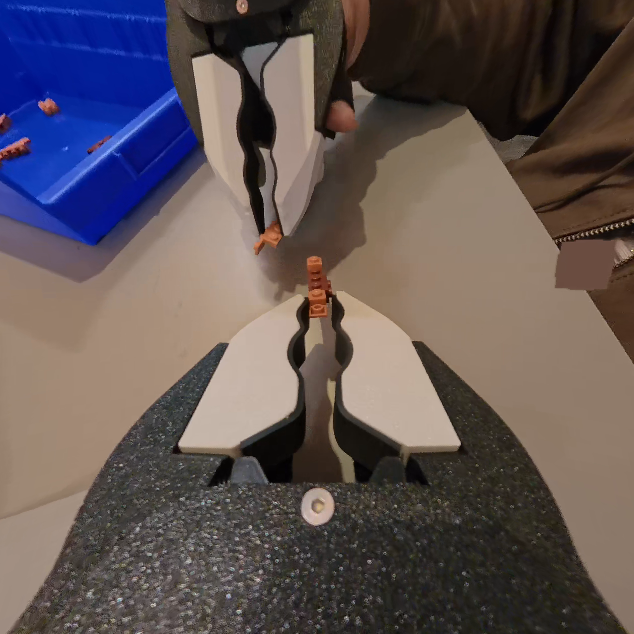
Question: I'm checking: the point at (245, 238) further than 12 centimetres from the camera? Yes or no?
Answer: Yes.

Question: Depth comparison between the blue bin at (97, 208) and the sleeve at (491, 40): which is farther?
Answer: The sleeve, I'd say.

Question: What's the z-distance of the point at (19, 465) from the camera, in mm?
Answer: The depth is 155 millimetres.

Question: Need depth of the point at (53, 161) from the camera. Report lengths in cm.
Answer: The camera is 29.0 centimetres from the point at (53, 161).

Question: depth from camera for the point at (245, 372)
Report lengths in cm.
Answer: The point at (245, 372) sits about 8.4 centimetres away.

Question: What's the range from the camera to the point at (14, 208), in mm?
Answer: Roughly 208 millimetres.

